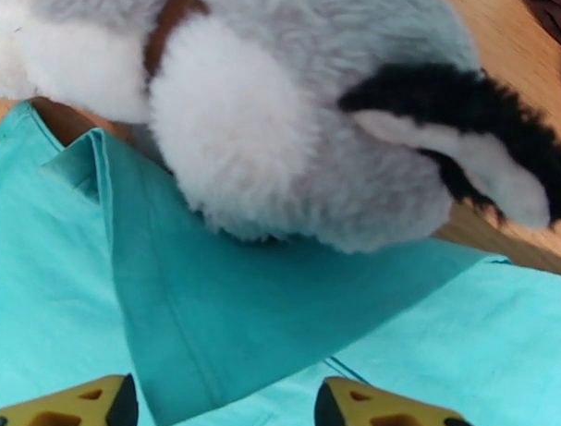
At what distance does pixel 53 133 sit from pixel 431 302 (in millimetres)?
206

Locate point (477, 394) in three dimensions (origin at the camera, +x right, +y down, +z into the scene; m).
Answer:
(0.103, 0.090, 0.159)

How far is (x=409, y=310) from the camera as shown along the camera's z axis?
0.162 meters

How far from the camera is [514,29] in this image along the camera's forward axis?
6.42 inches

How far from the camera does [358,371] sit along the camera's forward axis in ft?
0.539

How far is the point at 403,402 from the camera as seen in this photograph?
7.3 cm

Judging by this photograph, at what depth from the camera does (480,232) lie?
0.535 ft

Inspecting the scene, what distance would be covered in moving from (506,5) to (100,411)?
0.817 ft

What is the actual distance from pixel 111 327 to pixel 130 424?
0.333 ft

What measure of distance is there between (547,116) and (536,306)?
96 millimetres

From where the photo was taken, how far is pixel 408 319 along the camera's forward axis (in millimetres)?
162

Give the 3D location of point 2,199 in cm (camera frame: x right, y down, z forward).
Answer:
(-14.9, -0.7, 16.9)

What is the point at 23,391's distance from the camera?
0.544 ft

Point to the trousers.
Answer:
(198,310)

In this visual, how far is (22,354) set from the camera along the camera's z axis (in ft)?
0.544
